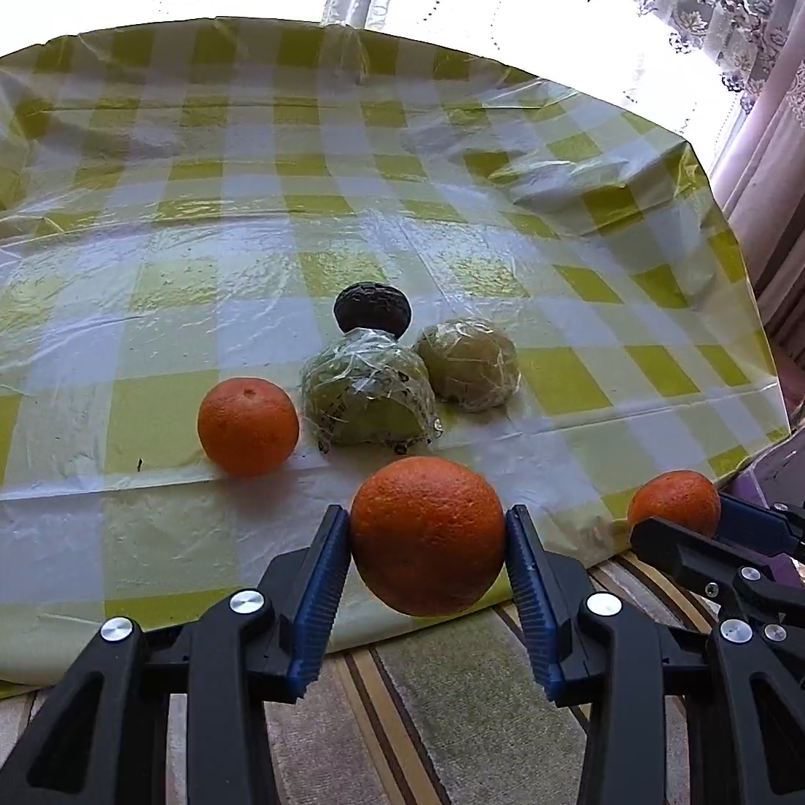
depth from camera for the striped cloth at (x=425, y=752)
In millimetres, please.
108mm
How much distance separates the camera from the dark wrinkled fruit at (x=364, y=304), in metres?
0.216m
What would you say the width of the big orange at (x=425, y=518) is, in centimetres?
3.9cm
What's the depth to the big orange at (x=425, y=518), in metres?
0.105m
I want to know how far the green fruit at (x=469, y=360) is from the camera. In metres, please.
0.224m
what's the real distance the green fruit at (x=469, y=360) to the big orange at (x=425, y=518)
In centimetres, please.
13.1cm
